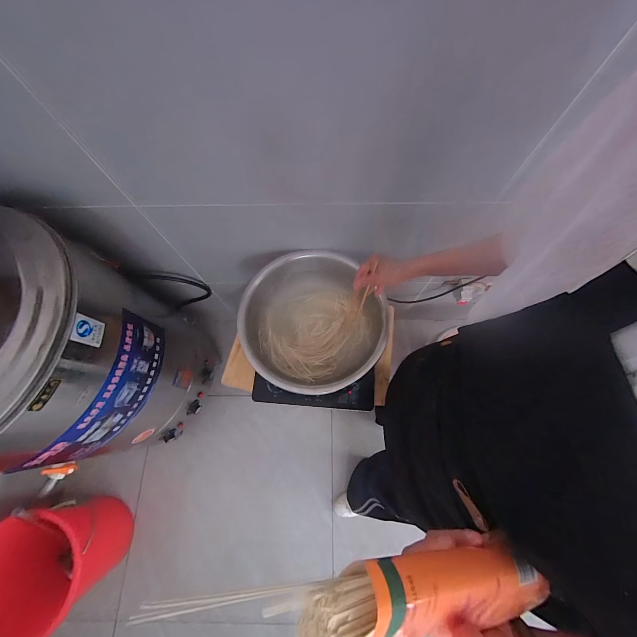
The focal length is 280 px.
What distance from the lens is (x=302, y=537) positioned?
4.048 feet

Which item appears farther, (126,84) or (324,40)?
(126,84)

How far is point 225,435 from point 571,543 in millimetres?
1340

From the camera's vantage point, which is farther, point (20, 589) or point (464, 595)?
point (20, 589)

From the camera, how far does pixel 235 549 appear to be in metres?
1.23

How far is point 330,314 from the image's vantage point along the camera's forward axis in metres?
0.83

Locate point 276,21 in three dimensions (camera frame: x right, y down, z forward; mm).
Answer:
(-52, -370, 350)

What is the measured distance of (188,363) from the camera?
106.8cm

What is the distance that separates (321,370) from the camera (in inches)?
31.46

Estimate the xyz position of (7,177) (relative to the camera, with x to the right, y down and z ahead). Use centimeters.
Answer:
(-63.2, -28.6, 57.1)

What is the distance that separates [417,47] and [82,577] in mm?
1837

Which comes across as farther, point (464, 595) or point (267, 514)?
point (267, 514)

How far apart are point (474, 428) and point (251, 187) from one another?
0.64 metres

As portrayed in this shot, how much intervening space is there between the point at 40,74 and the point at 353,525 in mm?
1569

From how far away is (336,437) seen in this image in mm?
1272

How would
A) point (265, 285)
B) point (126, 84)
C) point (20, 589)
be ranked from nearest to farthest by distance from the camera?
1. point (126, 84)
2. point (265, 285)
3. point (20, 589)

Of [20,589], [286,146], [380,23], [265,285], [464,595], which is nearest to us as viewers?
[464,595]

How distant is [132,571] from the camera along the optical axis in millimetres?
1135

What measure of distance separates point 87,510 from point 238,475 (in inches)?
23.19

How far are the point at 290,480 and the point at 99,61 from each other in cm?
146.8

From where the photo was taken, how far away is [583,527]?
0.25 meters

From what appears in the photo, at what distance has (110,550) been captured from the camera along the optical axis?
1148 mm

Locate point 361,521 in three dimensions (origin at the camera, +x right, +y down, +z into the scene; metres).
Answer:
(0.185, 0.863, 1.195)
